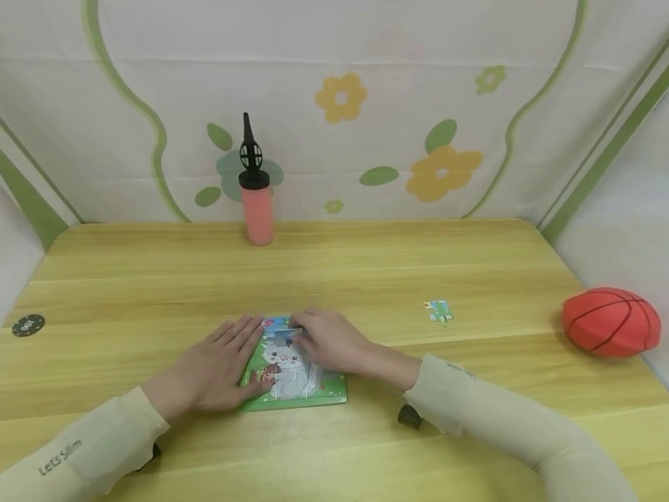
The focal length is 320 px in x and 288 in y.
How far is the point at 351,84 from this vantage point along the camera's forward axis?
19.24 inches

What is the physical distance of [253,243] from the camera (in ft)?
2.085

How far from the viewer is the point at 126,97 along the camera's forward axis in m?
0.459

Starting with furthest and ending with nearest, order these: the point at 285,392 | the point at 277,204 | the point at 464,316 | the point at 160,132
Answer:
the point at 277,204 → the point at 464,316 → the point at 160,132 → the point at 285,392

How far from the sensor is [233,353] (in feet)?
1.455

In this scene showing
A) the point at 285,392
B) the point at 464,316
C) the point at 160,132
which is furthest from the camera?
the point at 464,316

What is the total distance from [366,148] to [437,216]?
0.270m

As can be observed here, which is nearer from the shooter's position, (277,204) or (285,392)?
(285,392)

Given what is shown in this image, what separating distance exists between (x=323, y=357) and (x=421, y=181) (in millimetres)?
441

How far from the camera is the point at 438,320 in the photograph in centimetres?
55.9

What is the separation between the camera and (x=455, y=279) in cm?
62.7

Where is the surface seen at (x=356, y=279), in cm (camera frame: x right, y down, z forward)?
(4.1, 5.9, 59.7)

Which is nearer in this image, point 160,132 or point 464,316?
point 160,132

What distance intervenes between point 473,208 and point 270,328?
1.801ft

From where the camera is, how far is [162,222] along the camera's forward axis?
658 mm

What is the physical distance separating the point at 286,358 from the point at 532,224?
0.677 metres

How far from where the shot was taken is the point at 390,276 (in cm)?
61.0

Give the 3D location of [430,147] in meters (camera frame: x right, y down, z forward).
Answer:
(0.179, -0.215, 0.602)

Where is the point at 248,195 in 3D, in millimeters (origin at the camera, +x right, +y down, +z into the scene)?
(-147, -105, 549)

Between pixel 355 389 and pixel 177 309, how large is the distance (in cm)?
30.6

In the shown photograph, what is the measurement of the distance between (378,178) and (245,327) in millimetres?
395

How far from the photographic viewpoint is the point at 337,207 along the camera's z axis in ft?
2.228
